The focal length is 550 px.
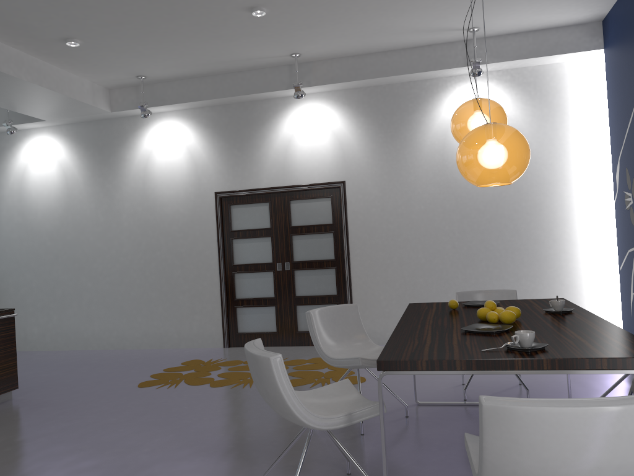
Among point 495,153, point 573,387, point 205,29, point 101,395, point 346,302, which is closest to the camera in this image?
point 495,153

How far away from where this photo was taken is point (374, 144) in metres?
6.79

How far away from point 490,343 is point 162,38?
4.68 meters

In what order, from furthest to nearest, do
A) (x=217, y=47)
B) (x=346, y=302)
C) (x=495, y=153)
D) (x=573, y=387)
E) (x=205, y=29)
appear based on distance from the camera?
1. (x=346, y=302)
2. (x=217, y=47)
3. (x=205, y=29)
4. (x=573, y=387)
5. (x=495, y=153)

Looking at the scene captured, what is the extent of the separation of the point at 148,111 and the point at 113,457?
4.54 metres

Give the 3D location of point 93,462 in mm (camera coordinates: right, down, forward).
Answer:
(-1402, 1410, 3450)

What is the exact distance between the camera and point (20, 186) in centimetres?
798

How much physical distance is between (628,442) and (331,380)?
3.80 m

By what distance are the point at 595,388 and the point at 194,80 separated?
5617 mm

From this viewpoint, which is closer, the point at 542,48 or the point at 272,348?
the point at 542,48

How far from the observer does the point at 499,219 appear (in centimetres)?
645

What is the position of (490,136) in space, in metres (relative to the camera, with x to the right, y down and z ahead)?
(0.83, -0.48, 2.63)

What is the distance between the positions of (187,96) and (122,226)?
2.03 m

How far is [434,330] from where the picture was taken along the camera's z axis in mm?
2949

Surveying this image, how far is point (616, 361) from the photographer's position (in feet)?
6.86

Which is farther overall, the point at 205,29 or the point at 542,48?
the point at 542,48

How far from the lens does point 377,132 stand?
6777 millimetres

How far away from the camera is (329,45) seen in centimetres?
615

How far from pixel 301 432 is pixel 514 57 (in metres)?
5.03

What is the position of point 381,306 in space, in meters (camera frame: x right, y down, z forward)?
(0.79, 0.84, 6.77)

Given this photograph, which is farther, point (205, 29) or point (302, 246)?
point (302, 246)

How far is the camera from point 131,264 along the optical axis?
24.8 feet

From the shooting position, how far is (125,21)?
520cm
